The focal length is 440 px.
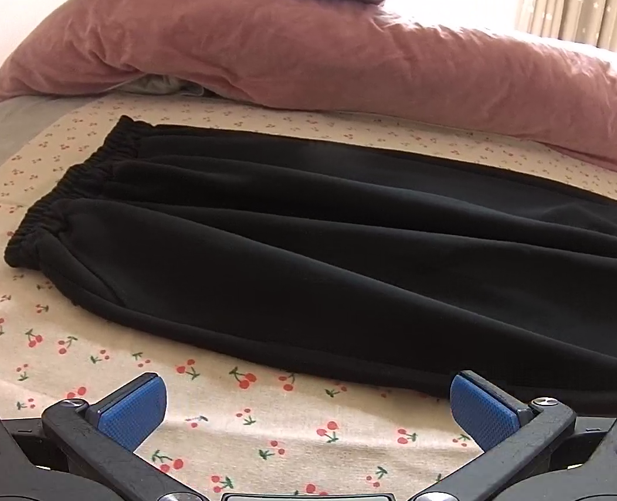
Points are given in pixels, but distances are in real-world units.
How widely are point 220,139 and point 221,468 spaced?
363 mm

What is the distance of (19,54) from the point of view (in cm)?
63.1

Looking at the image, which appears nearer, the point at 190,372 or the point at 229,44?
the point at 190,372

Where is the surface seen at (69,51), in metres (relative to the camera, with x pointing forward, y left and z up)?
(0.609, 0.403, 0.341)

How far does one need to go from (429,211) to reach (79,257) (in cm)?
29.0

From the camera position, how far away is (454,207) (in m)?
0.37

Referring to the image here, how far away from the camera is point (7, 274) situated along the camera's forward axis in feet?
1.02

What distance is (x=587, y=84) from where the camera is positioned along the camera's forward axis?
2.023 ft

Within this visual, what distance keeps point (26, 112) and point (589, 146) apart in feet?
3.16

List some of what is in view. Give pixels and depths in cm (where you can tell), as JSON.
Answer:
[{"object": "pink duvet", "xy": [368, 58], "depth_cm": 59.1}, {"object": "pants", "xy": [339, 263]}]

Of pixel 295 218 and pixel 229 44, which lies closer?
pixel 295 218

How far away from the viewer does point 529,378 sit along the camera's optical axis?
0.26 metres

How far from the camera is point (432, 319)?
274mm

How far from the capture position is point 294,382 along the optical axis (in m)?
0.26

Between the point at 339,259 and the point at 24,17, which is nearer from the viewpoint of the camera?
the point at 339,259

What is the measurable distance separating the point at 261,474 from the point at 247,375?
0.231 feet

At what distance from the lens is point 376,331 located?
0.906ft

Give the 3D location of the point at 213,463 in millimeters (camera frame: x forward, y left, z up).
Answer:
(210, 51, -113)
